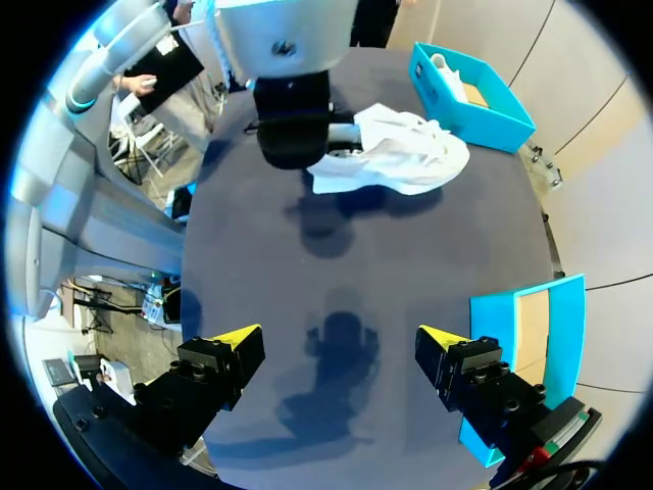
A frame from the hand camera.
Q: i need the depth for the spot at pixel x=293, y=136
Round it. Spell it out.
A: seven inches
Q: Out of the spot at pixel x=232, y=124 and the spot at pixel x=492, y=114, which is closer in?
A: the spot at pixel x=492, y=114
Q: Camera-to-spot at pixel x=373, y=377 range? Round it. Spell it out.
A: fourteen inches
